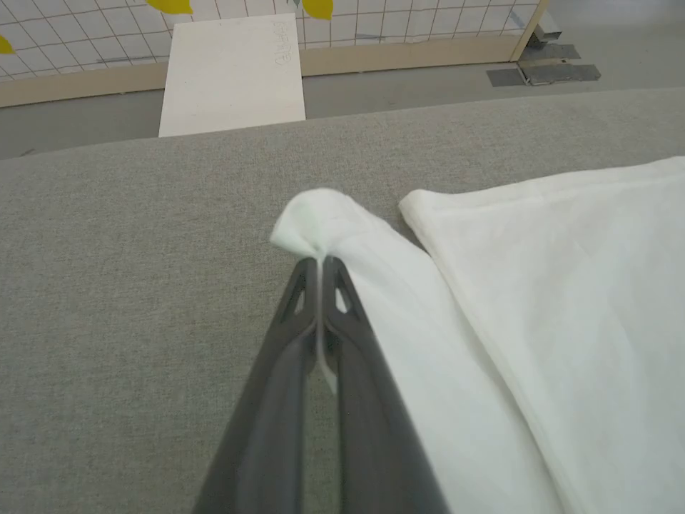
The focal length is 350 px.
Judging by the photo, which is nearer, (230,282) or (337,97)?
(230,282)

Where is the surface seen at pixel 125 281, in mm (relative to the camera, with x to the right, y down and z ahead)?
(-116, 13, 178)

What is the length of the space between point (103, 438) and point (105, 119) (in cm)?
77.2

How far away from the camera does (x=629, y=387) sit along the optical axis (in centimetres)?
16.4

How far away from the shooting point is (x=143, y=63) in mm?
653

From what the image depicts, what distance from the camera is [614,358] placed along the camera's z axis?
0.554 feet

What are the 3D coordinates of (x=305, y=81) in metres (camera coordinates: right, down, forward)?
(-0.081, -0.388, 0.751)

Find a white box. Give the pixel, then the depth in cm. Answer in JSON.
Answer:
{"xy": [231, 72], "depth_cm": 55.4}

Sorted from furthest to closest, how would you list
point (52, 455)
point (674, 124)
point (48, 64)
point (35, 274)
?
point (48, 64)
point (674, 124)
point (35, 274)
point (52, 455)

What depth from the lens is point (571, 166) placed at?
0.222 meters

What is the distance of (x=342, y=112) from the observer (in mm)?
720

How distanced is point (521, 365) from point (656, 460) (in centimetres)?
6.3

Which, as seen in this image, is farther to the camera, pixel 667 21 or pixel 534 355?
pixel 667 21

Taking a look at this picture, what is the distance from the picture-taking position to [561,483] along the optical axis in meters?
0.148

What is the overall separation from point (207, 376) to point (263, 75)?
0.533 metres

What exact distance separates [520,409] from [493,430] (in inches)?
0.62

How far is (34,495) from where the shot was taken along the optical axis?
0.450 feet

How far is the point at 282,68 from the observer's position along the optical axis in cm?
55.9
